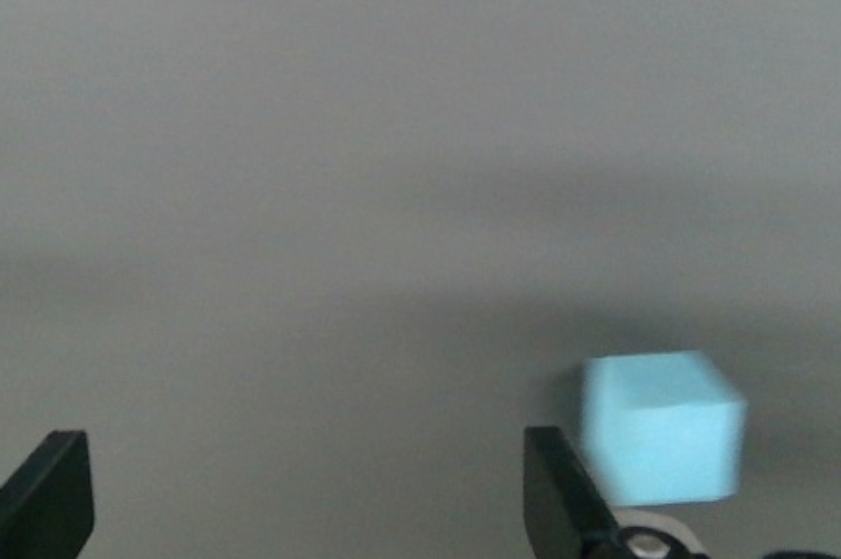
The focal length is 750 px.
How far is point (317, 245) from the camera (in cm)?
42.5
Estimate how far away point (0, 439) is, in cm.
45.5
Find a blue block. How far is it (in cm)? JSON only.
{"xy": [663, 416], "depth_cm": 38.4}
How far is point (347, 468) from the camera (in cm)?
46.3
